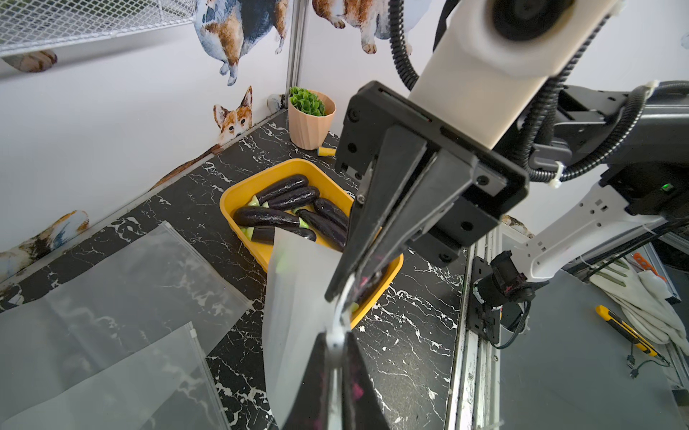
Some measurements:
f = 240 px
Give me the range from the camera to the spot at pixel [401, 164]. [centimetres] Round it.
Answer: 11 centimetres
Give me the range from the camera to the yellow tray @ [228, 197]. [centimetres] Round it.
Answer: 49 centimetres
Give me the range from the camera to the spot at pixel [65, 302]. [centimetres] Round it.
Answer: 37 centimetres
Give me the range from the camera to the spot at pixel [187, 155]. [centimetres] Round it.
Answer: 59 centimetres
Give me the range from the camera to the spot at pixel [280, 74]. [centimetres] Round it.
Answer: 76 centimetres
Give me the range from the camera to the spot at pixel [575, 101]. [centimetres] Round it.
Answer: 20 centimetres
